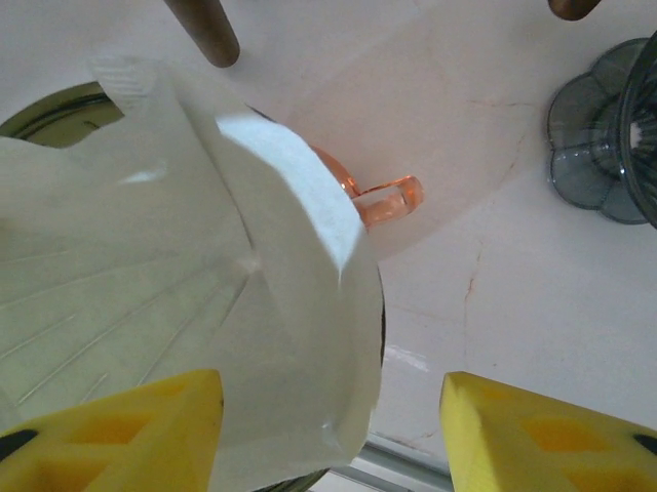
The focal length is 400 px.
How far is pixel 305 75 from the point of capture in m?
0.234

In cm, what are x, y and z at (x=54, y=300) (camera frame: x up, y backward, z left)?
(-1.6, -11.3, 7.7)

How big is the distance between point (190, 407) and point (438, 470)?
0.259 m

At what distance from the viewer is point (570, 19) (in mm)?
188

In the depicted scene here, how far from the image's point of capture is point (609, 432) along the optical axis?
0.209ft

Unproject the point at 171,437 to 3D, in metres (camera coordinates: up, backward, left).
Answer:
(-0.032, -0.066, 0.026)

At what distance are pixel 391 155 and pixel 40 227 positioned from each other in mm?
183

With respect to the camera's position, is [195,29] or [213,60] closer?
[195,29]

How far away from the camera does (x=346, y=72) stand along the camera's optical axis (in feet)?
0.761

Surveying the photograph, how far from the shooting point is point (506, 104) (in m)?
0.229

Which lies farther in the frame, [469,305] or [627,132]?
[469,305]

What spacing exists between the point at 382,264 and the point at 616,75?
162 millimetres

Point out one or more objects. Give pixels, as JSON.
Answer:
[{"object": "coffee filter", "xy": [154, 256]}]

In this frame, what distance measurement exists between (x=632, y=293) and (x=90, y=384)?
0.286 metres

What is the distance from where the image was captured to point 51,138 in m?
0.088

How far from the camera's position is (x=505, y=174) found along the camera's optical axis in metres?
0.236

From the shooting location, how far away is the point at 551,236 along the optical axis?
241 millimetres

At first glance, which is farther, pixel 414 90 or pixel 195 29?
pixel 414 90
